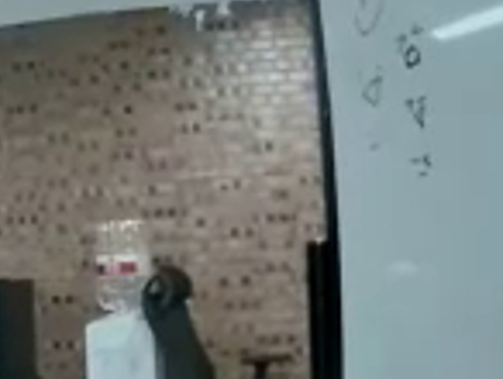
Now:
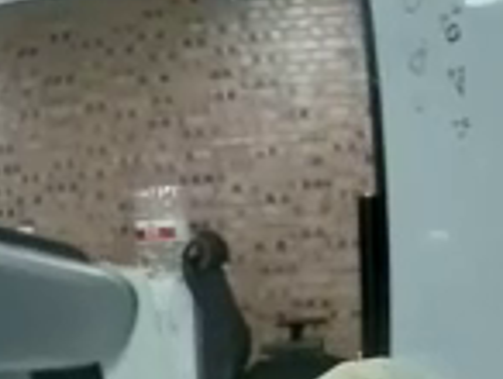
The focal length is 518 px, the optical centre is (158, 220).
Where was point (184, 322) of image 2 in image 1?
[145, 360]
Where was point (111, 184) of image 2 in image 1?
[73, 217]
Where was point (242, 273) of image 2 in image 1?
[206, 309]
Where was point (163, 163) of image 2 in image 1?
[125, 197]
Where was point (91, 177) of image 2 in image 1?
[52, 210]
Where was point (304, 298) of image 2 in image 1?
[269, 334]
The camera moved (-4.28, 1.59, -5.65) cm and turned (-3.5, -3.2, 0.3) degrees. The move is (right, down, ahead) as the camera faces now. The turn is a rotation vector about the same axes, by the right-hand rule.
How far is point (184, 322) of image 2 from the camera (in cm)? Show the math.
Match in image 1: (145, 360)
Lens distortion: small
Without the rotation = (145, 360) rotated by (3.5, 3.2, -0.3) degrees = (175, 327)
Disparity in x = 175 - 184 = -9 px, too small to triangulate
Depth by eye ≈ 228.2 cm
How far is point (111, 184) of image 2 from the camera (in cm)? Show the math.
Match in image 1: (73, 217)
Lens distortion: small
Without the rotation = (73, 217) rotated by (3.5, 3.2, -0.3) degrees = (102, 186)
Disparity in x = 102 - 111 = -9 px, too small to triangulate
Depth by eye ≈ 274.7 cm
